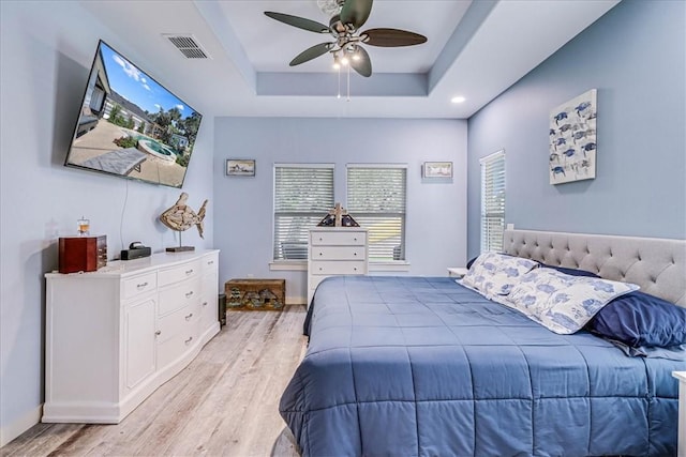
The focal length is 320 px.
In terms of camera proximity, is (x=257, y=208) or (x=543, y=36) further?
(x=257, y=208)

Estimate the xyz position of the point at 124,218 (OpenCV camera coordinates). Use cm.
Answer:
(-187, -8, 278)

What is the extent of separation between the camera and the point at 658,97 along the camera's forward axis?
6.23 feet

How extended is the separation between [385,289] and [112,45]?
2.95 m

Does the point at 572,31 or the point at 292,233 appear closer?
the point at 572,31

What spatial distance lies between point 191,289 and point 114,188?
1048 mm

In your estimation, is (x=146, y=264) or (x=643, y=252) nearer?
(x=643, y=252)

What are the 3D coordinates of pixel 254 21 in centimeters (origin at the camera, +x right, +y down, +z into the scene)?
(-80, -188, 294)

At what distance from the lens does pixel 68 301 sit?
2008mm

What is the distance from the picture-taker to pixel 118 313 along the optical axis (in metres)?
2.02

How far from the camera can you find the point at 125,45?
2.73 m

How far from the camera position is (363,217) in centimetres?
484

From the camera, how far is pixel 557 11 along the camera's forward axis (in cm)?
224

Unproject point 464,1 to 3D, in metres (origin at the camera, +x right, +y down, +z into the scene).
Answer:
(0.99, -1.86, 2.65)

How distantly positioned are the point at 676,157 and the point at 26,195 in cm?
371

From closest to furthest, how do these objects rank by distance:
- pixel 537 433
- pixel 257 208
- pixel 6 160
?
pixel 537 433 < pixel 6 160 < pixel 257 208

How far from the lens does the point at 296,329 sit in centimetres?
369

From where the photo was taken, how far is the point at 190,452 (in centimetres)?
173

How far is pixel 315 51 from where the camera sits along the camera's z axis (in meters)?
2.54

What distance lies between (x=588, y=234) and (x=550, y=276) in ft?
1.84

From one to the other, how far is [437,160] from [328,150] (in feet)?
5.24

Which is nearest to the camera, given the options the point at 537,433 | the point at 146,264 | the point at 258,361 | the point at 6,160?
the point at 537,433

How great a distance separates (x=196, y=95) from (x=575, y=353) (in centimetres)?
431
